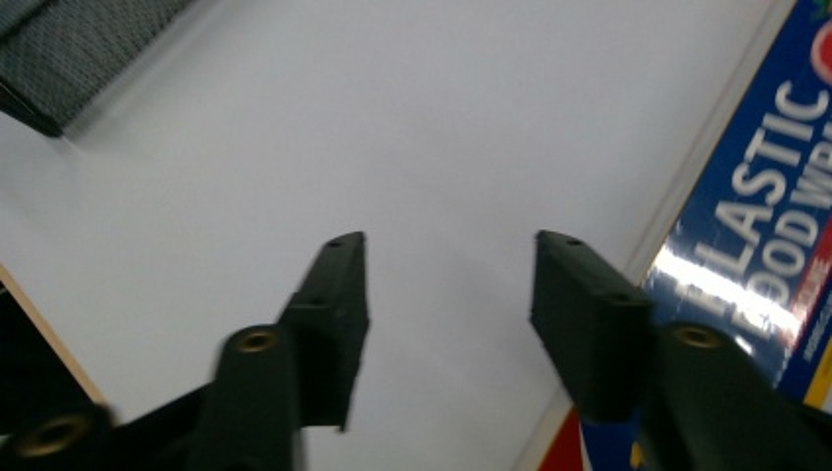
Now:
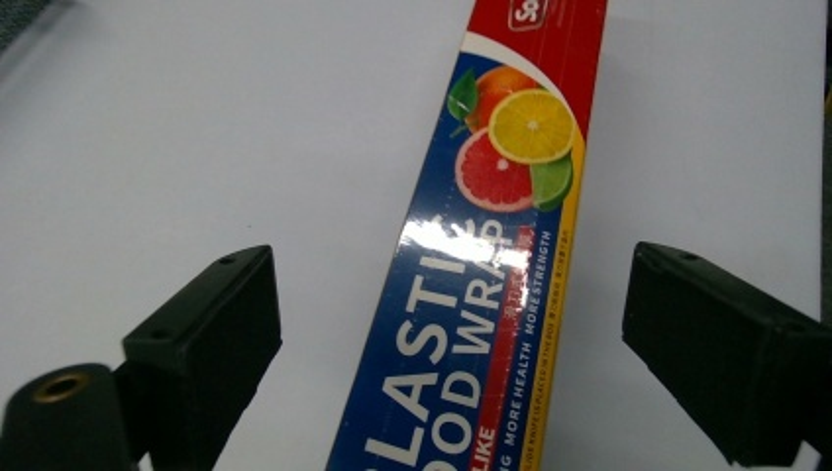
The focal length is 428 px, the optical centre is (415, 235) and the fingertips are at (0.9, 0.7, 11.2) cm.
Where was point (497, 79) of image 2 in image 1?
out of view
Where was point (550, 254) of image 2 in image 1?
out of view
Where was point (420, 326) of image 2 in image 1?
[759, 170]
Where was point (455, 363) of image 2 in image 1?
[793, 206]
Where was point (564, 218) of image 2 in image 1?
out of view
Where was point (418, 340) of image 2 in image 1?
[755, 182]
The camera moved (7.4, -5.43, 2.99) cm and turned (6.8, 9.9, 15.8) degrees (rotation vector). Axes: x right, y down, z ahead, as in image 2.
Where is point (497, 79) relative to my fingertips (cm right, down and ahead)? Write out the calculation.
Same point in image 1: out of view, so can't triangulate
Depth by eye ≈ 15.6 cm
Right of the camera = (x − centre x) × depth ÷ focal length = (497 − 415) × 15.6 ÷ 428 = 3.0 cm
Down from the camera = (y − centre y) × depth ÷ focal length = (79 − 235) × 15.6 ÷ 428 = -5.7 cm
Offset = (right, down, depth) − fingertips = (3.0, -5.7, 15.6) − (0.9, 0.7, 11.2) = (2.1, -6.4, 4.4) cm
Between the fingers? no
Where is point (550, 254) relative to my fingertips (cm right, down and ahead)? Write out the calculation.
Same point in image 1: out of view, so can't triangulate
Depth by eye ≈ 12.6 cm
Right of the camera = (x − centre x) × depth ÷ focal length = (550 − 415) × 12.6 ÷ 428 = 4.0 cm
Down from the camera = (y − centre y) × depth ÷ focal length = (254 − 235) × 12.6 ÷ 428 = 0.6 cm
Offset = (right, down, depth) − fingertips = (4.0, 0.6, 12.6) − (0.9, 0.7, 11.2) = (3.1, -0.1, 1.4) cm
Between the fingers? maybe
